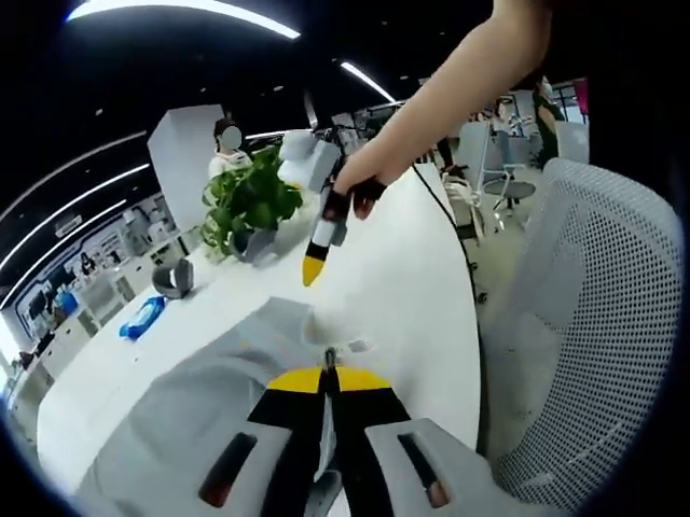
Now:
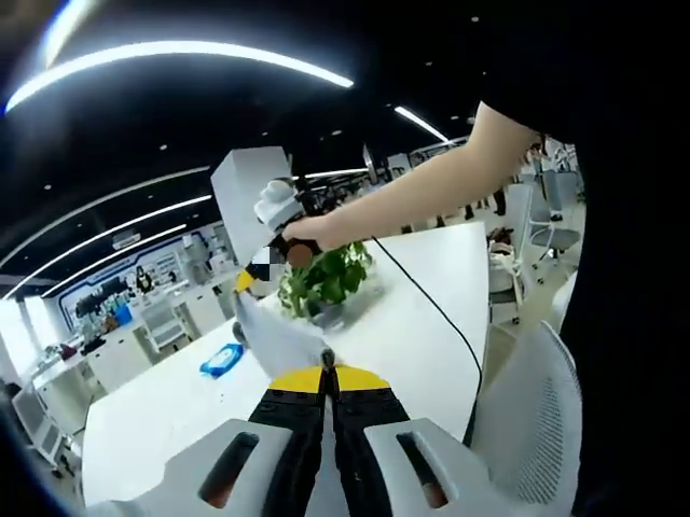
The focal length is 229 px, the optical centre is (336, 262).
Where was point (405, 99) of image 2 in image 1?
[352, 53]
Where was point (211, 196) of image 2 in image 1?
[149, 164]
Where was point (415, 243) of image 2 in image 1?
hidden
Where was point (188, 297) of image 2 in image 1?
[127, 271]
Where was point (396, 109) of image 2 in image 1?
[342, 64]
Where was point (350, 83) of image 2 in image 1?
[296, 34]
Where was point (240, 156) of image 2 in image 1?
[178, 116]
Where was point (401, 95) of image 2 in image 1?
[348, 49]
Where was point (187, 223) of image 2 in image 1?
[126, 198]
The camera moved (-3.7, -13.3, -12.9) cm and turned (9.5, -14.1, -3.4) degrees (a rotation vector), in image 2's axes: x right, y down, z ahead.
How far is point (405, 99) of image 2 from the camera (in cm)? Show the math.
Match in image 1: (352, 53)
Lens distortion: too large to triangulate
Depth ≈ 320.5 cm
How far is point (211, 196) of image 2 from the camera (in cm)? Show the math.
Match in image 1: (149, 164)
Lens distortion: too large to triangulate
Depth ≈ 487.8 cm
